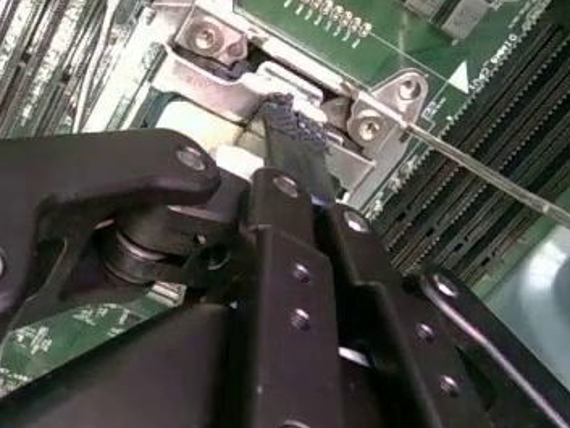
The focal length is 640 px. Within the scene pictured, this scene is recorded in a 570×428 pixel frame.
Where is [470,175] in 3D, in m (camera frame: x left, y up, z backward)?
(-0.049, 0.010, -0.173)

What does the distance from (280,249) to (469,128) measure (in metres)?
0.089

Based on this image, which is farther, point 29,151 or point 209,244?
point 209,244

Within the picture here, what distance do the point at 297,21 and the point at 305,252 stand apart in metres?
0.071

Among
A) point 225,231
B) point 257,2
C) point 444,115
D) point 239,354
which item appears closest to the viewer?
point 239,354

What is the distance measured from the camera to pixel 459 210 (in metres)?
0.181

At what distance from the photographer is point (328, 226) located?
0.410 feet

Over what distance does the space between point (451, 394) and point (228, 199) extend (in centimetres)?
5.2

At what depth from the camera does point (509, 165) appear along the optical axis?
174 mm

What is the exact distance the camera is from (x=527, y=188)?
17.8 cm

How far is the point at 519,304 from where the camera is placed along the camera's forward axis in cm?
19.2

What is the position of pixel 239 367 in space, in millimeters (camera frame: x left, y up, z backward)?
(5, -17, -73)

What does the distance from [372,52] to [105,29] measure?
0.064 metres

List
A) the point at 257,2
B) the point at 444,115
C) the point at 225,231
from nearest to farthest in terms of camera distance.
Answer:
the point at 225,231
the point at 257,2
the point at 444,115

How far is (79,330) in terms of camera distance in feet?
0.647

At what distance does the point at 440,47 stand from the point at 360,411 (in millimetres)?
101

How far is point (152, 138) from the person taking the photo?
0.366ft

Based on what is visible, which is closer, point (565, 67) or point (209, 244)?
point (209, 244)

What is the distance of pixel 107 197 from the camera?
0.305 ft

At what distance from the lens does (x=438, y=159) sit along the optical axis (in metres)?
0.171

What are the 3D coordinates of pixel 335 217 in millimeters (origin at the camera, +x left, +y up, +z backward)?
(-10, -1, -128)

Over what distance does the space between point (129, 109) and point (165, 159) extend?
0.056 m

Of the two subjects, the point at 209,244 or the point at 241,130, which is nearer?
the point at 209,244
